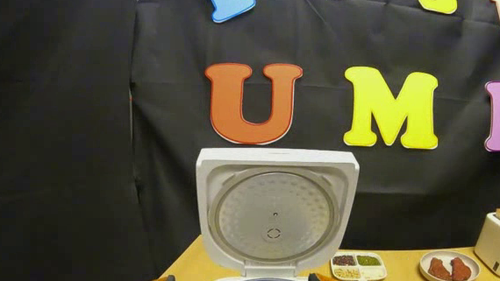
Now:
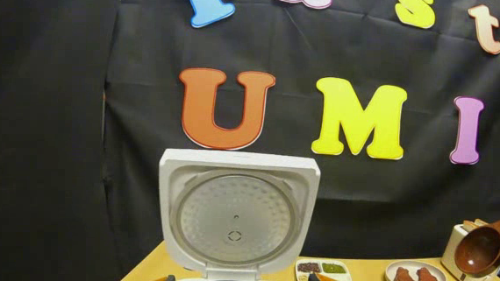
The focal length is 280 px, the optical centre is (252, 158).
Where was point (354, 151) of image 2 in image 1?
[388, 142]
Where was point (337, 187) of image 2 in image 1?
[374, 180]
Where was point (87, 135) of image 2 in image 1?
[115, 136]
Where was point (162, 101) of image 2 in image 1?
[189, 98]
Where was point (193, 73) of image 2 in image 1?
[218, 69]
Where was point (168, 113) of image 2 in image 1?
[196, 110]
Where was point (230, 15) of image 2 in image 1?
[251, 8]
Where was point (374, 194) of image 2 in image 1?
[411, 186]
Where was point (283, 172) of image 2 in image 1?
[322, 168]
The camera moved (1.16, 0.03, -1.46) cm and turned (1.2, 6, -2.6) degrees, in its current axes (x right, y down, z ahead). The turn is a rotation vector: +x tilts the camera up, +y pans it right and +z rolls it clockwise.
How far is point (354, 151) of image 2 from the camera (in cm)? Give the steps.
Match in image 1: (388, 142)
Lens distortion: too large to triangulate
Estimated depth: about 87.7 cm
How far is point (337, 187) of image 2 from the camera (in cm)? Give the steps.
Match in image 1: (374, 180)
Lens distortion: too large to triangulate
Estimated depth: about 88.9 cm
